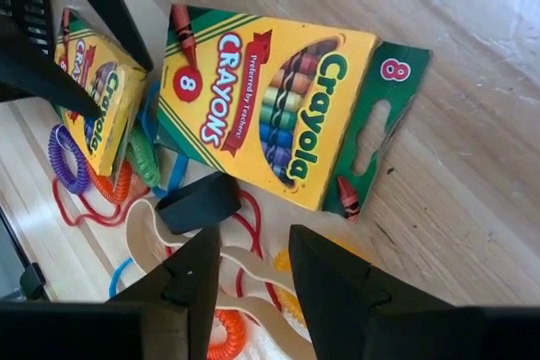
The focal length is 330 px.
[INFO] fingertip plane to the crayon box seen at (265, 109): 4.5 centimeters.
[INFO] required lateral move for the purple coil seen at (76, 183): Left.
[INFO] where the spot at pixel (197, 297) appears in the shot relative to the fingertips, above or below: Below.
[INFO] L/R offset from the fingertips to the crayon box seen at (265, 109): 0.7 centimeters to the right.
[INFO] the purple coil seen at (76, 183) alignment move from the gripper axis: 12.8 centimeters to the left and 3.6 centimeters down.
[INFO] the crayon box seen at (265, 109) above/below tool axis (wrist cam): 3.5 centimeters up.
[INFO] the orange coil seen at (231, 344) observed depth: 18.7 centimeters.
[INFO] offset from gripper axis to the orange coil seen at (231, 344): 0.7 centimeters to the left and 9.9 centimeters down.
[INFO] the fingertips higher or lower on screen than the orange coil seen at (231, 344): Higher.
